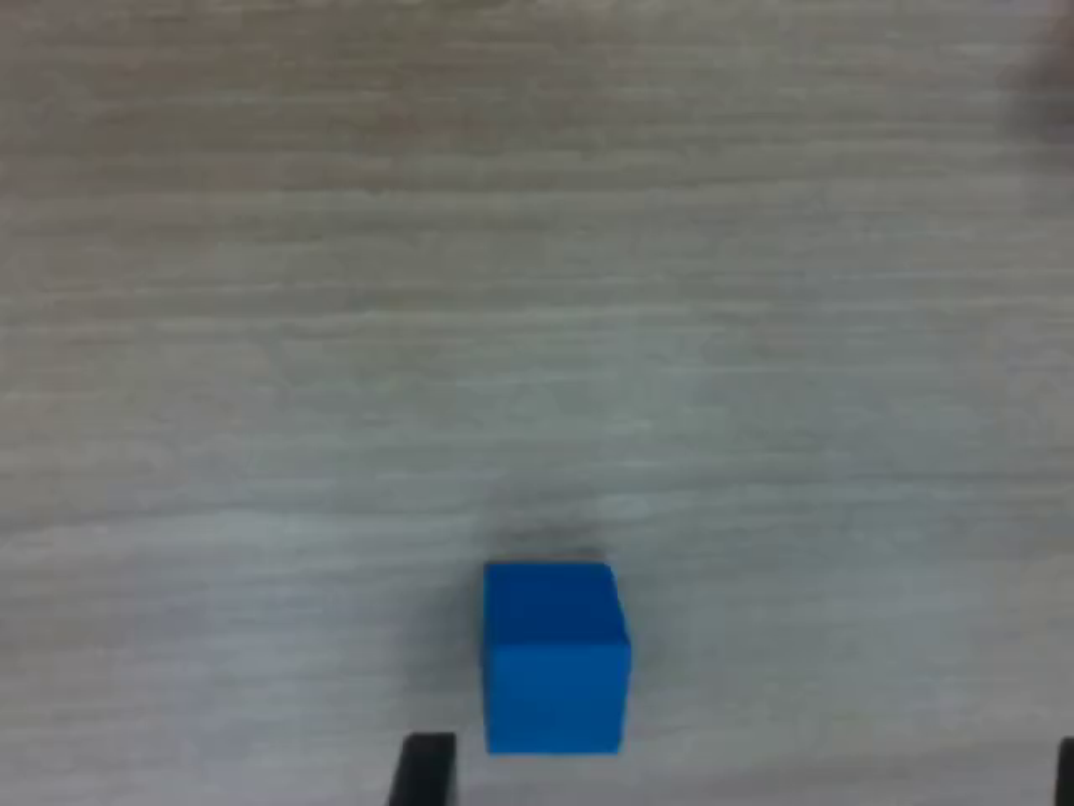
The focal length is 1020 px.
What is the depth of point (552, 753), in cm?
18.8
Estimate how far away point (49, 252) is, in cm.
16.8
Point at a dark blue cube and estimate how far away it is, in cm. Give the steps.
Location: (557, 642)
Edge pixels: (557, 563), (557, 753)
Size in pixels = 753 - 563 = 190 px
True size ~ 3.5 cm
Depth = focal length * true size / size in pixels = 1020 * 3.5 / 190 = 18.8 cm
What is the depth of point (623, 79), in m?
0.165
